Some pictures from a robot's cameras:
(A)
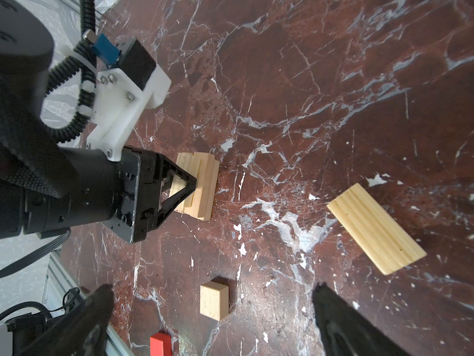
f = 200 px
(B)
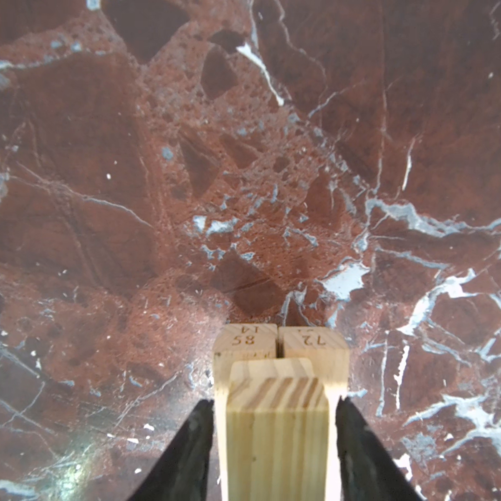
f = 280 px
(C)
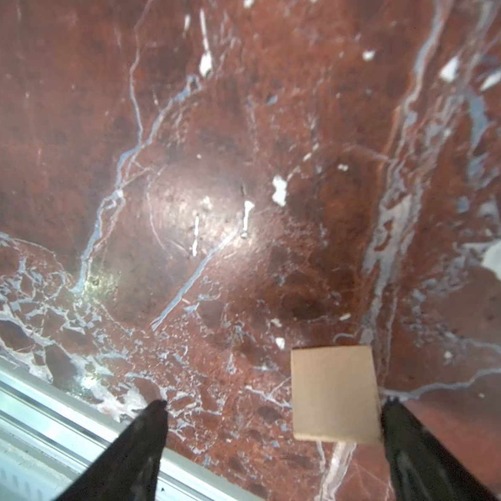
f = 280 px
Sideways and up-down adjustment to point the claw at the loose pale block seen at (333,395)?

right 2.2 cm and up 0.5 cm

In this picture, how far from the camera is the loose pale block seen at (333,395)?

9.5 cm

